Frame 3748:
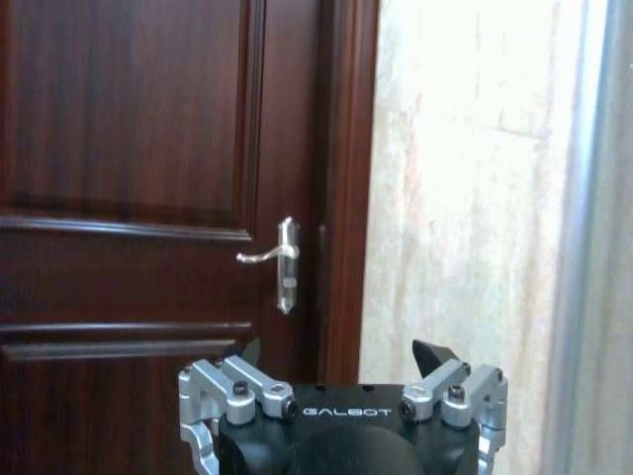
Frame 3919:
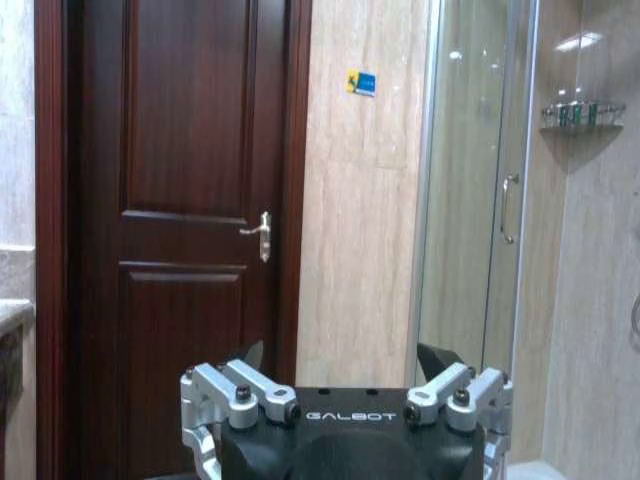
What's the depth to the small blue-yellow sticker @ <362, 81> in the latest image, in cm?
131.1 centimetres.

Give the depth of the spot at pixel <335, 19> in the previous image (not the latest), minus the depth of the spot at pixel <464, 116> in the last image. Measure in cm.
-62.6 centimetres.

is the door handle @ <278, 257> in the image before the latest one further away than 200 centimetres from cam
No.

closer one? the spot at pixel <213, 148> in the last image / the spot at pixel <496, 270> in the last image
The spot at pixel <496, 270> in the last image.

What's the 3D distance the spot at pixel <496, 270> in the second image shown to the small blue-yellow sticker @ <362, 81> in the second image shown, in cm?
73.6 centimetres.

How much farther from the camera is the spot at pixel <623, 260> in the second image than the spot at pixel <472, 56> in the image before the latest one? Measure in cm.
72.5 centimetres.

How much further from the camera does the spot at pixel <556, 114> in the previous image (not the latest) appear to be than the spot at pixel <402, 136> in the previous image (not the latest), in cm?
9.9 centimetres.

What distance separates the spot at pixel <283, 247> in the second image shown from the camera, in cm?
124.2 centimetres.

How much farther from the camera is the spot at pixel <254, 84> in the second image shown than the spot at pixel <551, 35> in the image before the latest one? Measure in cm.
56.4 centimetres.

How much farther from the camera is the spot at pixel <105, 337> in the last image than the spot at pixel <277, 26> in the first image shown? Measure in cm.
52.4 centimetres.

